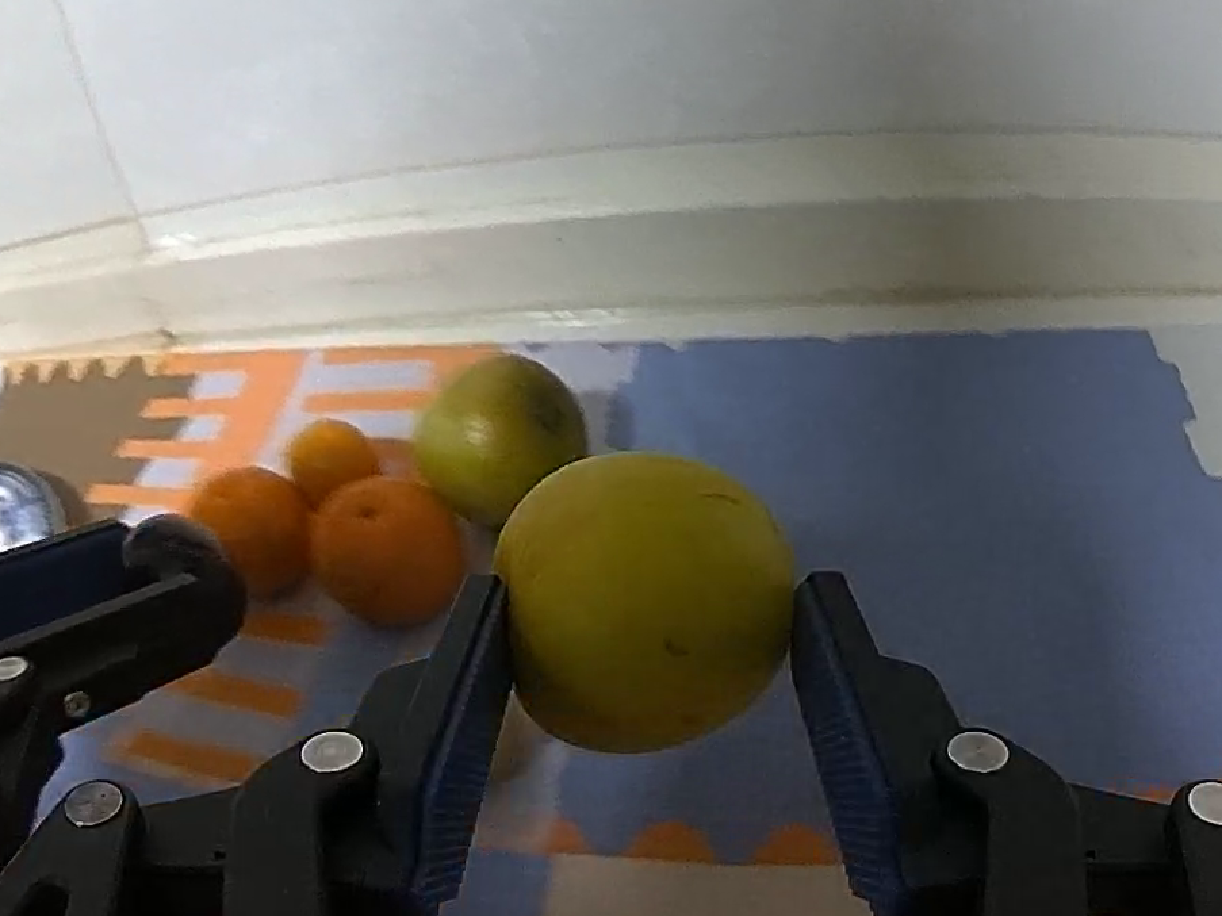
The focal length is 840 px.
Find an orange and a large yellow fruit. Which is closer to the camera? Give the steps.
Orange: pixel (387, 551), depth: about 20.2 cm
Large yellow fruit: pixel (643, 570), depth: about 11.2 cm
Comparison: 11.2 < 20.2
Closer to the camera: large yellow fruit
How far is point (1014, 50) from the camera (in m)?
0.259
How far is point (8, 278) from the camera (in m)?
0.362
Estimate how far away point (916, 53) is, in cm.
26.6
